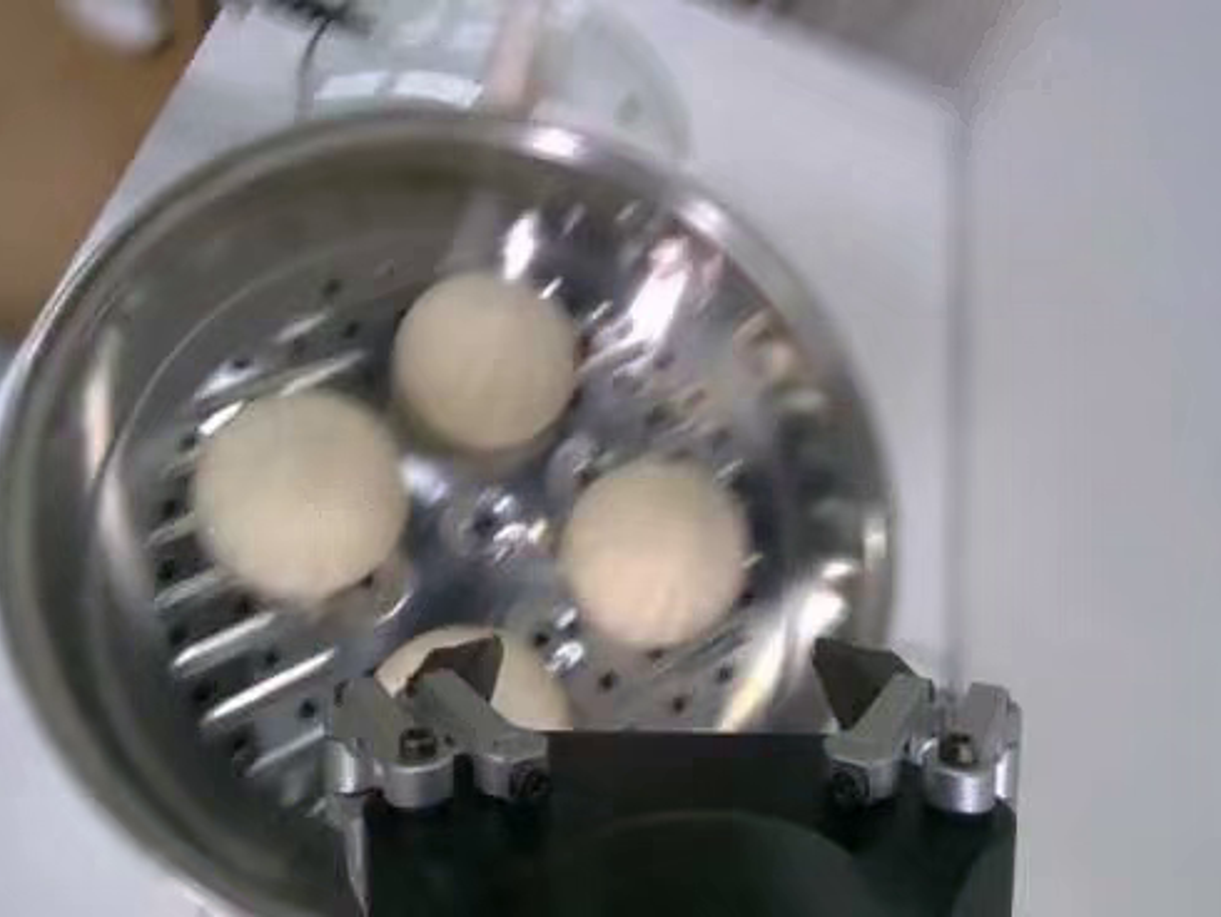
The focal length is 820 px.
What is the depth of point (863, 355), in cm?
62.4
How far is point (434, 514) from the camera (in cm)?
33.5
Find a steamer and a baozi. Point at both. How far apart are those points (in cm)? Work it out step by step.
Steamer: pixel (66, 474), depth ~ 26.7 cm
Baozi: pixel (656, 551), depth ~ 30.5 cm
Gap across the image ~ 19.8 cm
Depth gap = 30.5 - 26.7 = 3.8 cm
Total distance = sqrt(gap across the image**2 + depth gap**2) = sqrt(19.8**2 + 3.8**2) = 20.2 cm
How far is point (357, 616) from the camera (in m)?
0.31
